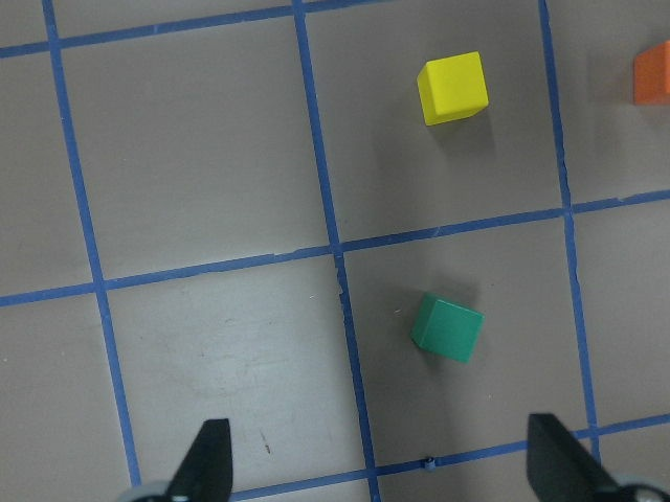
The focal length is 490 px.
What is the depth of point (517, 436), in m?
0.510
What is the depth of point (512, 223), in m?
0.496
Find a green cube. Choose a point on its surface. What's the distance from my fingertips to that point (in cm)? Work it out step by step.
Where the fingertips would meet: pixel (375, 426), depth ~ 16.0 cm
Green cube: pixel (447, 328), depth ~ 44.6 cm
Forward = object depth - fingertip depth = 44.6 - 16.0 = 28.6 cm
Right of the fingertips ~ 8.8 cm
Down from the fingertips ~ 1.2 cm
Distance = sqrt(forward**2 + right**2 + down**2) = sqrt(28.6**2 + 8.8**2 + 1.2**2) = 29.9 cm
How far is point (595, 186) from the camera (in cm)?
49.8
